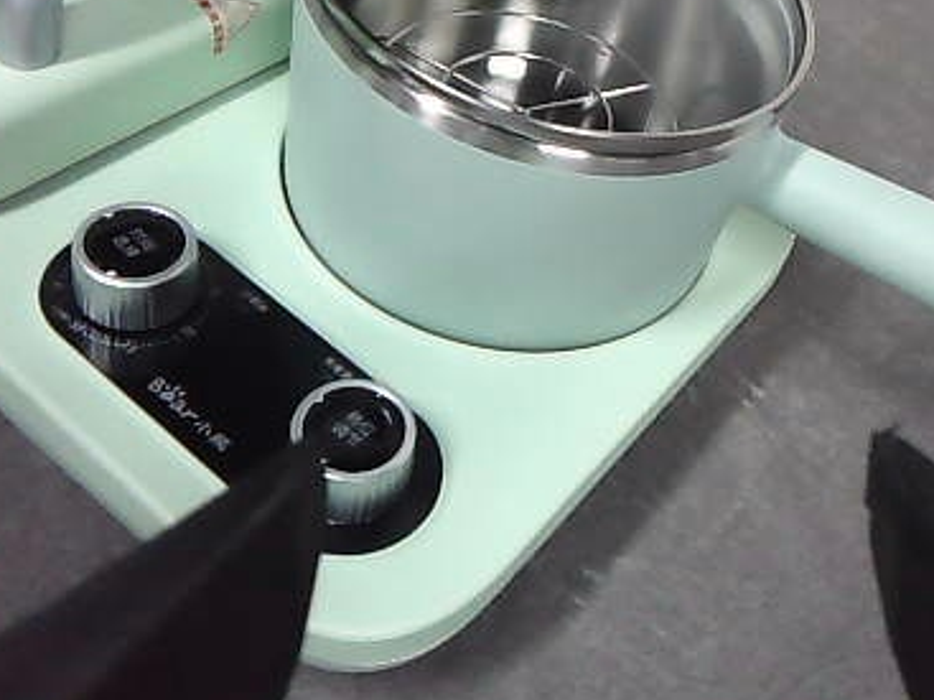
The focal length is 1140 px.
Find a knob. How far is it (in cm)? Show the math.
Position in the image: (136, 266)
Endpoints: (136, 204), (136, 329)
Span in pixels = 329 - 204 = 125 px
Physical span ≈ 3.6 cm
Depth = focal length * physical span / span in pixels = 1140 * 3.6 / 125 = 32.8 cm
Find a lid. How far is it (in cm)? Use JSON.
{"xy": [657, 44], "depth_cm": 40.4}
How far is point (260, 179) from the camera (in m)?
0.381
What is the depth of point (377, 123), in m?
0.311
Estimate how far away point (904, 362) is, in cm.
47.3
